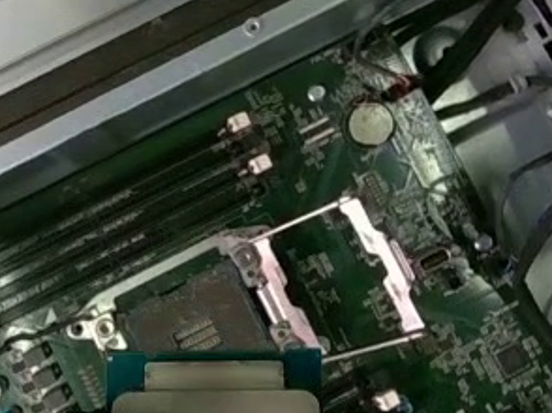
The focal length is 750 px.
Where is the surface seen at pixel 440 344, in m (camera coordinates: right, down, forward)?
(0.072, 0.061, 0.352)

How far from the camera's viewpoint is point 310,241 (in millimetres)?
345

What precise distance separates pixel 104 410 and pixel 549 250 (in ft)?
0.902

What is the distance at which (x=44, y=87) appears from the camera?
0.611 ft

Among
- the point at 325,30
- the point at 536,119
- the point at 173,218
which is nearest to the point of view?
the point at 325,30

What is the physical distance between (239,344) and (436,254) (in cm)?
9.5

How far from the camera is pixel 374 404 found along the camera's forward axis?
1.101ft

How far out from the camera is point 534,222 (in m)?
0.370

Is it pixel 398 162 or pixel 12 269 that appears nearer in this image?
pixel 12 269

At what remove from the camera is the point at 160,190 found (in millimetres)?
335

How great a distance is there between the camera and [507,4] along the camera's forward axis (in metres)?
0.360

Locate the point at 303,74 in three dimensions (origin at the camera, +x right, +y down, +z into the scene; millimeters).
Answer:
(12, -62, 346)

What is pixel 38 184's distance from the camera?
1.070 ft

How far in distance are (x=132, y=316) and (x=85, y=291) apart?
0.024m

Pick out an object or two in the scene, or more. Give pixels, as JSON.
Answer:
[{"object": "cpu cover", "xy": [383, 260]}]

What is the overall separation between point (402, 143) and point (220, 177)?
0.085 meters

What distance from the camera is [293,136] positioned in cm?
34.5

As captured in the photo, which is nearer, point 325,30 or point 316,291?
point 325,30
